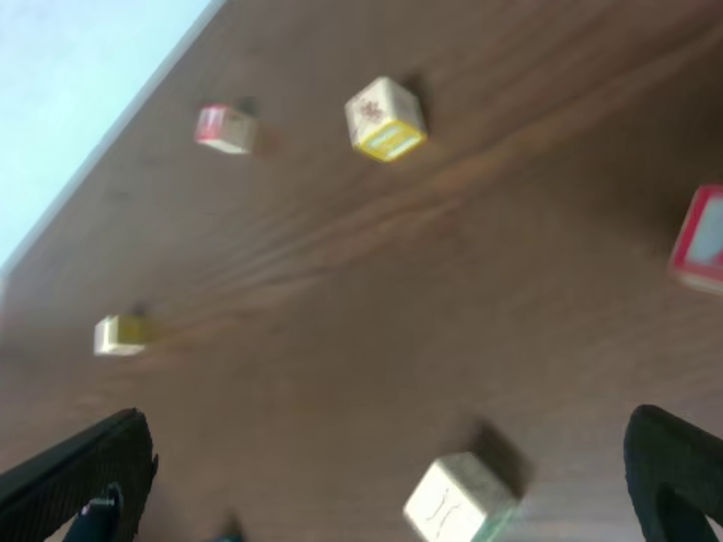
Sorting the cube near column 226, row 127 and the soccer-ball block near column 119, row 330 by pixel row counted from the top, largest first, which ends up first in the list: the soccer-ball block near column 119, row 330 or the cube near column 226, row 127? the soccer-ball block
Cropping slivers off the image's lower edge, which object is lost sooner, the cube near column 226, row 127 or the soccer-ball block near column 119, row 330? the soccer-ball block
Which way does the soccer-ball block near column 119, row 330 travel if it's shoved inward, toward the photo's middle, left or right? right
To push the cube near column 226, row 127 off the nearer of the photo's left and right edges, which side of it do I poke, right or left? right
